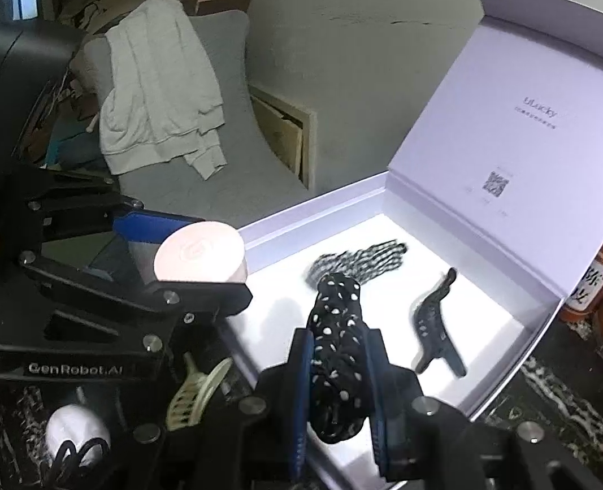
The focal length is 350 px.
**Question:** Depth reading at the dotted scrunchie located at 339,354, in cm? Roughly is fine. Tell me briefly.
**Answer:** Approximately 12 centimetres.

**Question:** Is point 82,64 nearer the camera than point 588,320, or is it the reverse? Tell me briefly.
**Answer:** Point 588,320 is nearer the lens.

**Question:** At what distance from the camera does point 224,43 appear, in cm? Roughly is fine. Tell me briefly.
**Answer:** 80 centimetres, roughly.

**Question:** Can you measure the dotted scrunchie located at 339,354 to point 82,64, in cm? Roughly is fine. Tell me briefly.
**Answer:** I'd say 219 centimetres.

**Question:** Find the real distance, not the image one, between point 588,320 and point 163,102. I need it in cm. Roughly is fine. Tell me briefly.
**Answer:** Approximately 90 centimetres.

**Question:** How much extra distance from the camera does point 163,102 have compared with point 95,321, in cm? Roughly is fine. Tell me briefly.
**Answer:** The gap is 65 centimetres.

